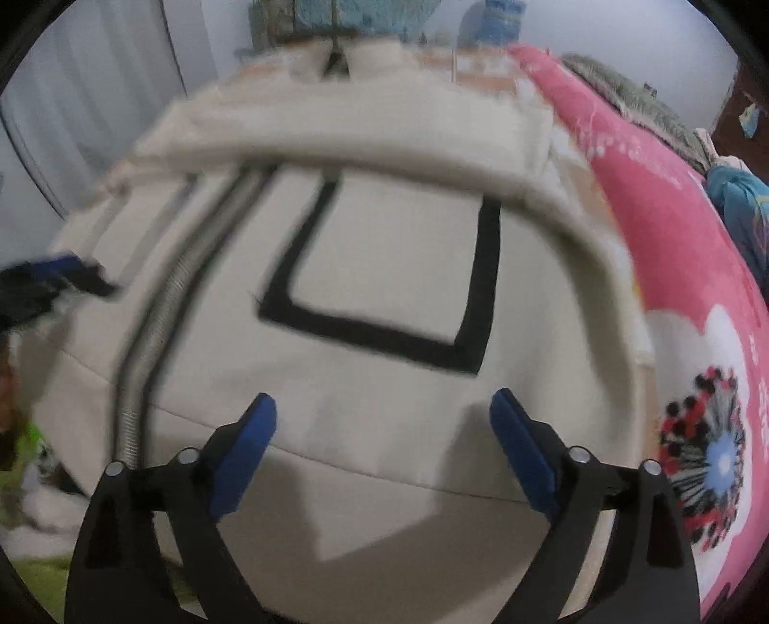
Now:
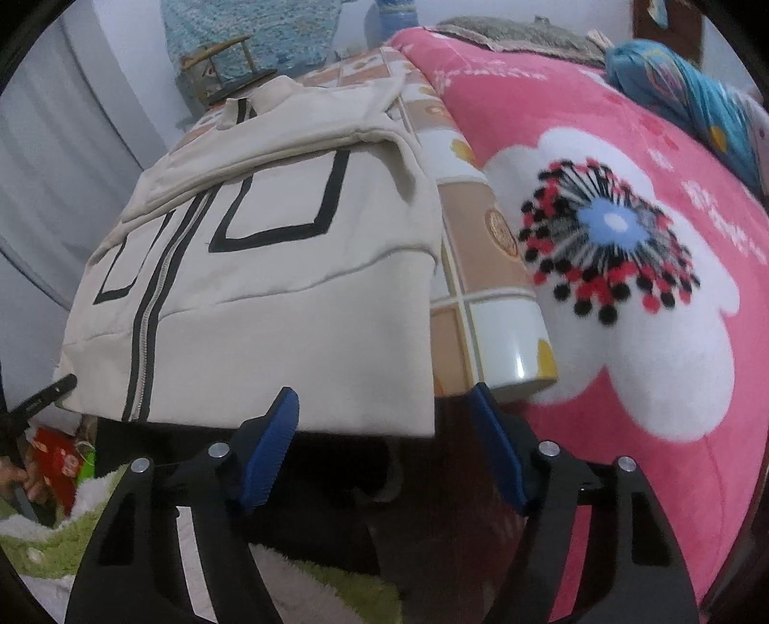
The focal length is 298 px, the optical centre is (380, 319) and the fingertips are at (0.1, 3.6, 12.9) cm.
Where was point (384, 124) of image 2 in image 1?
[564, 201]
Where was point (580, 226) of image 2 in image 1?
[705, 465]
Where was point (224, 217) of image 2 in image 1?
[287, 245]
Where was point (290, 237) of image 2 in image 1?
[410, 354]
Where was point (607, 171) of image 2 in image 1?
[735, 391]
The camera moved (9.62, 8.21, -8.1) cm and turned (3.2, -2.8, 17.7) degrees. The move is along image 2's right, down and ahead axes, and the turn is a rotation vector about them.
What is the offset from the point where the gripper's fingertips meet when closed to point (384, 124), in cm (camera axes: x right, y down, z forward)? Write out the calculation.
Same point in image 1: (564, 201)
Lens distortion: too large to triangulate
Estimated depth ≈ 23.4 cm
Right of the camera ≈ 0.4 cm
Down from the camera ≈ -18.1 cm
Offset = (right, down, depth) − fingertips = (0.4, -18.1, 23.4) − (0.1, 3.6, 12.9) = (0.3, -21.7, 10.5) cm
Between the fingers? no
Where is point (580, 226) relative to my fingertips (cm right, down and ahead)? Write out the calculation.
Same point in image 1: (705, 465)
Lens distortion: too large to triangulate
Estimated depth ≈ 14.3 cm
Right of the camera ≈ 12.1 cm
Down from the camera ≈ -5.6 cm
Offset = (right, down, depth) − fingertips = (12.1, -5.6, 14.3) − (0.1, 3.6, 12.9) = (12.0, -9.2, 1.4) cm
Between the fingers? no
